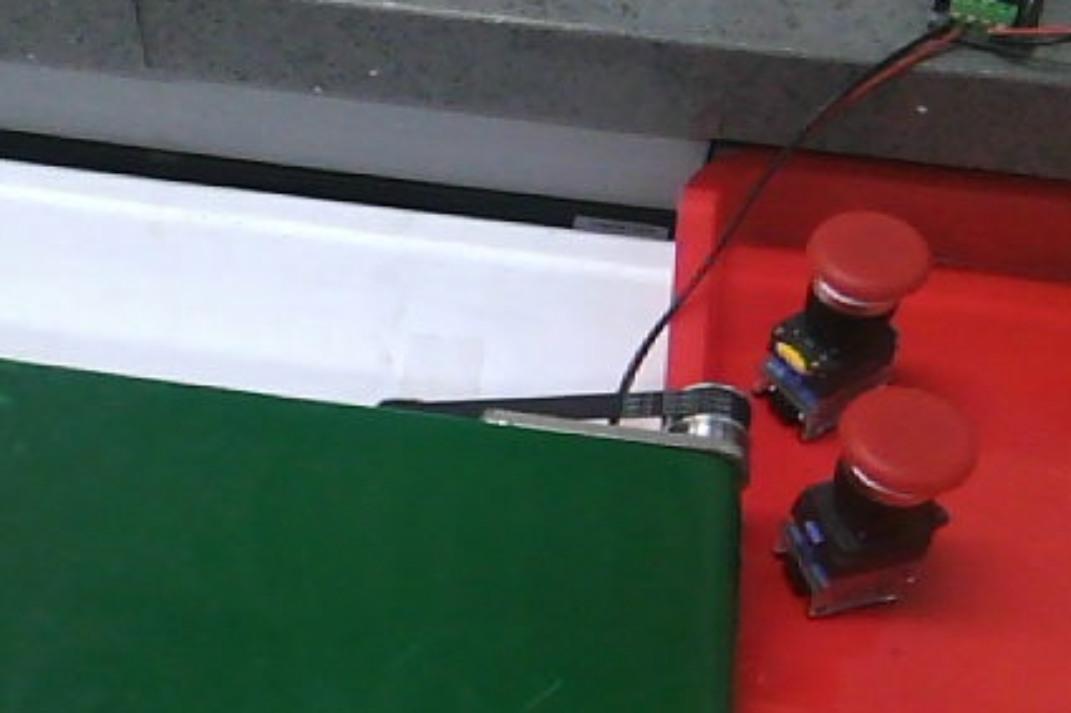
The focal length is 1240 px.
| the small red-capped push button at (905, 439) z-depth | 0.36 m |
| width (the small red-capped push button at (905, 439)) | 0.04 m |
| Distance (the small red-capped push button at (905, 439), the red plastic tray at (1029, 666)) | 0.10 m |
